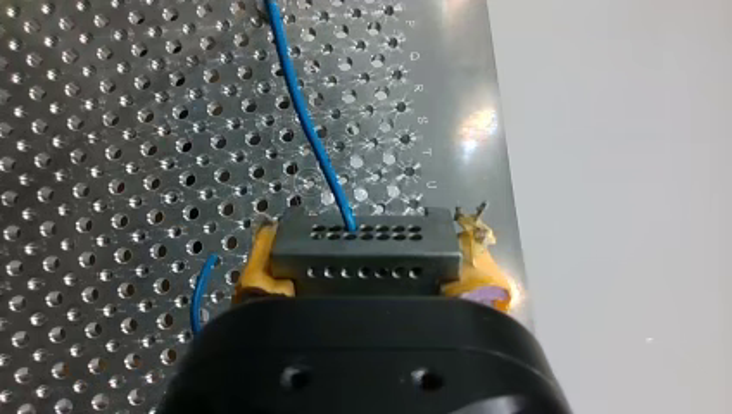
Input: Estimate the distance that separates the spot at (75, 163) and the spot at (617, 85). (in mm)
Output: The distance is about 334 millimetres.
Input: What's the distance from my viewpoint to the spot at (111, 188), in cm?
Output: 30.2 centimetres or so.
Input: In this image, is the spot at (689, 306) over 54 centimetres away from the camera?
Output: Nope.
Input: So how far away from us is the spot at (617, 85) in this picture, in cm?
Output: That's 33.0 centimetres.
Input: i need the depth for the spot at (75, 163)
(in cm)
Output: Approximately 30.2 centimetres.
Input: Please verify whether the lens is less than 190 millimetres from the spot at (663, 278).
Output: Nope.
